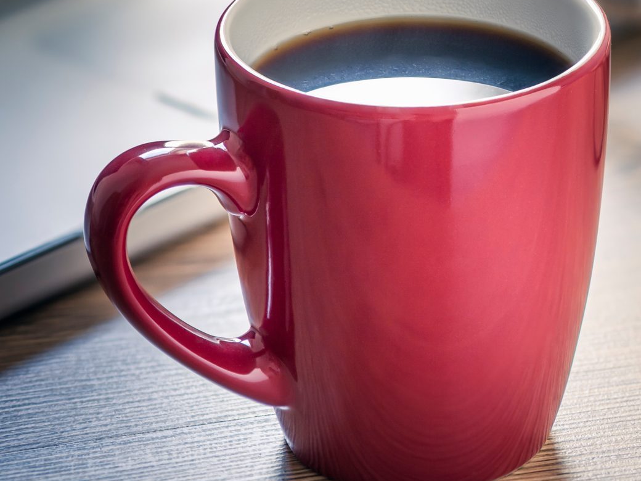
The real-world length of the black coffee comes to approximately 0.072 m.
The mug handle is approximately 0.036 m in width.
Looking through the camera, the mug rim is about 0.302 m away.
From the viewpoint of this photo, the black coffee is 0.351 m away.
